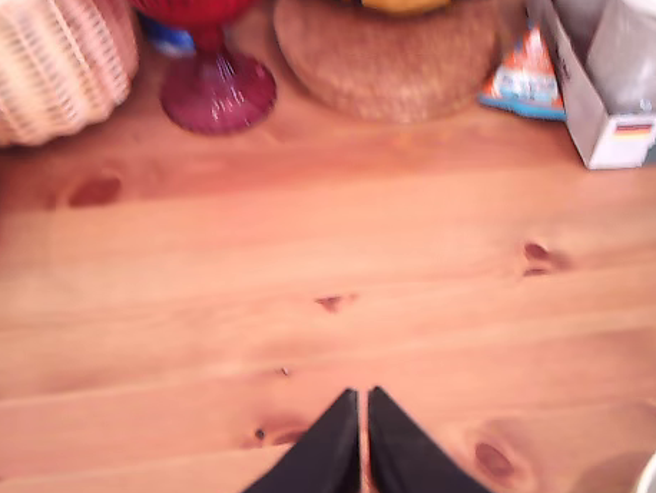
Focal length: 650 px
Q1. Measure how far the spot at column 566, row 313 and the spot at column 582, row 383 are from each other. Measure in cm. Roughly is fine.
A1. About 5 cm, straight-line.

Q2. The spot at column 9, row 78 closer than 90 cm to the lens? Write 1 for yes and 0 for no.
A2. 1

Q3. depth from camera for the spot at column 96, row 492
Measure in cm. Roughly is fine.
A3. About 35 cm.

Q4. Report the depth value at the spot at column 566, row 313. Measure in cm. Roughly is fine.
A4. Close to 41 cm.

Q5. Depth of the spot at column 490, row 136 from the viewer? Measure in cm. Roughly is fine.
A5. 52 cm.

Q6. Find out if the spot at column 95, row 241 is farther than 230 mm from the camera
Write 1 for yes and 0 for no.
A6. 1

